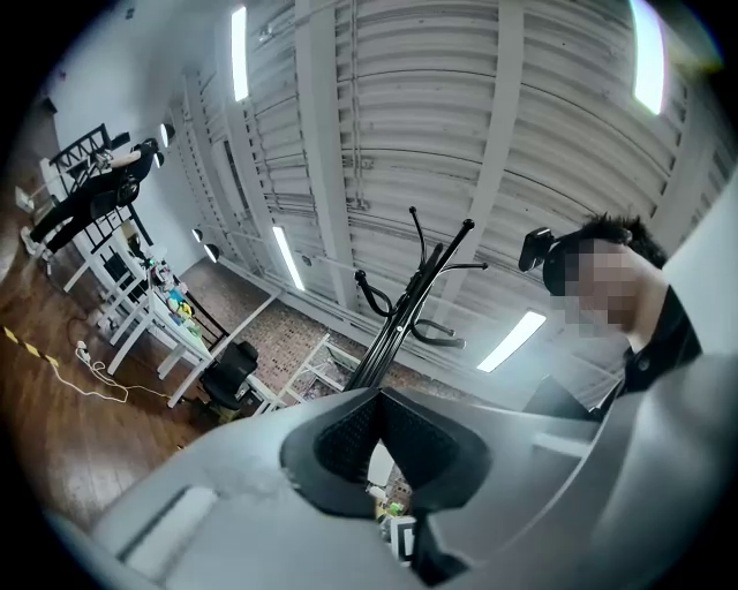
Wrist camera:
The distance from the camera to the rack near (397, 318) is 0.35 m.
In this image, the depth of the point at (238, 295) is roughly 4.04 m.
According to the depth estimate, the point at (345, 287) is 2.87 m from the camera.
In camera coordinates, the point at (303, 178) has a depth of 2.04 m.
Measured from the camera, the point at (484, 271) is 1.77 m away.
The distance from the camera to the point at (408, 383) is 2.77 m.
